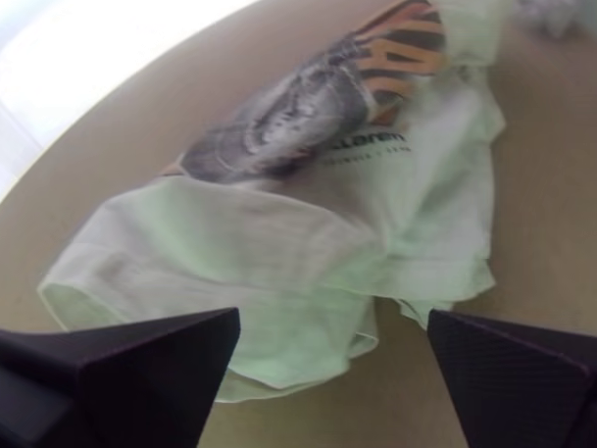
Measured from the camera, the t-shirt at 414,195 is 22.4 cm away.
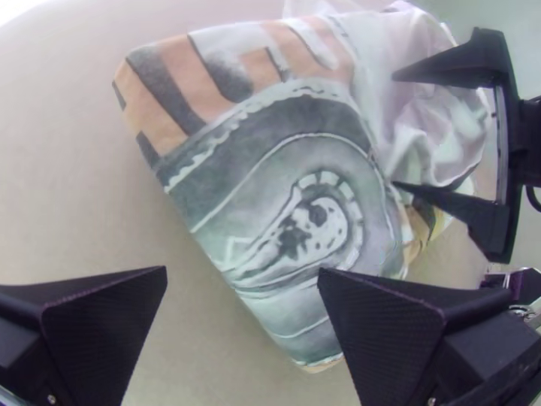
Measured from the camera, the point at 177,256 is 15.1 cm away.
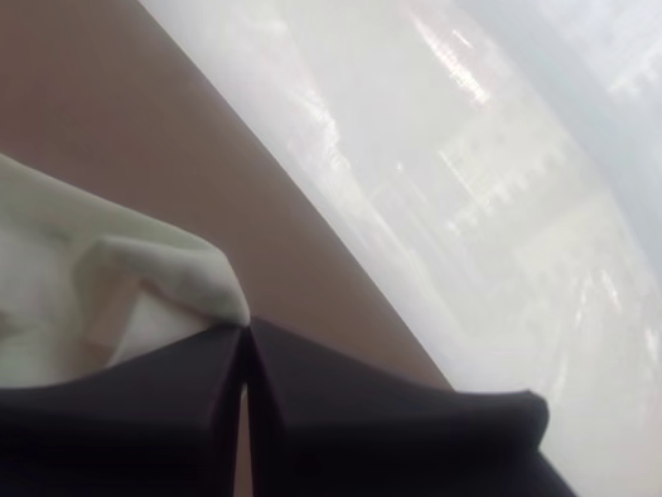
Measured from the camera, the point at 444,128 is 43.7 cm away.
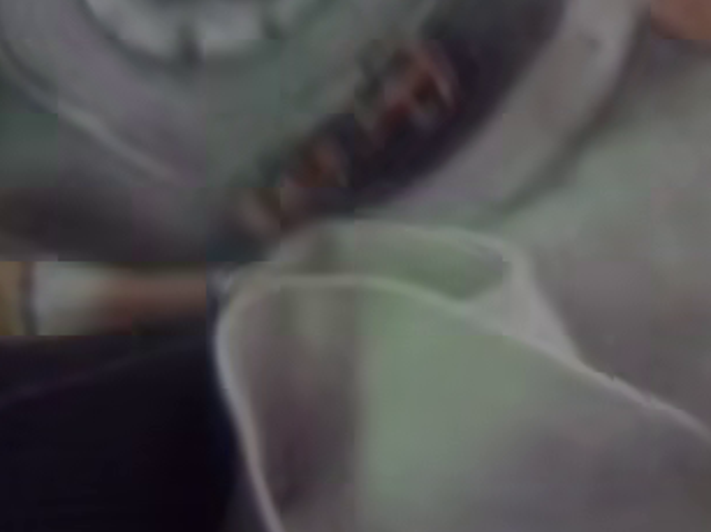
Measured from the camera, the point at 28,440 is 6.0 cm away.
